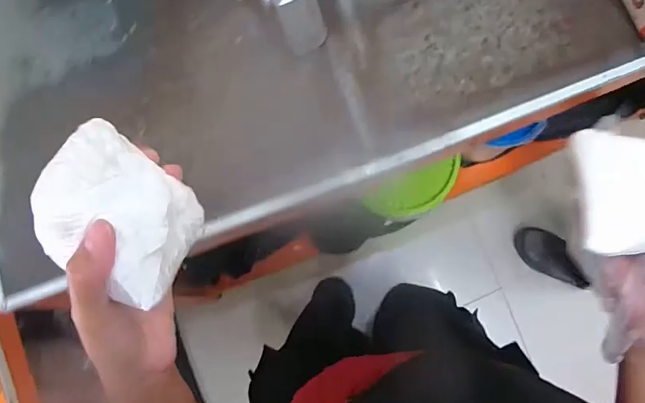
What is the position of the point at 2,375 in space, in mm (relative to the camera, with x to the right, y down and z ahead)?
(-450, 250, 543)

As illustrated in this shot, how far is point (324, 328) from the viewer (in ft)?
3.54

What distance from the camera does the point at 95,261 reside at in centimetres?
19.3

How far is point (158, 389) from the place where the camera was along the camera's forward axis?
0.26m

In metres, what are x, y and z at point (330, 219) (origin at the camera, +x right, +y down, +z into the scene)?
(0.018, 0.043, 1.149)

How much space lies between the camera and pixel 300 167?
542 millimetres

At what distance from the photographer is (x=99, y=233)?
7.59 inches

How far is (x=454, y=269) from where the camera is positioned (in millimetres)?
1259

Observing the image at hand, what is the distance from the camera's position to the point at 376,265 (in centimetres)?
128.7

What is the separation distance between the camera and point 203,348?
1256 millimetres

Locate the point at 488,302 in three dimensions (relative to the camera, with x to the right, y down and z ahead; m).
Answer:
(0.449, 0.283, 1.265)

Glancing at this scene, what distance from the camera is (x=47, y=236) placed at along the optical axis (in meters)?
0.20
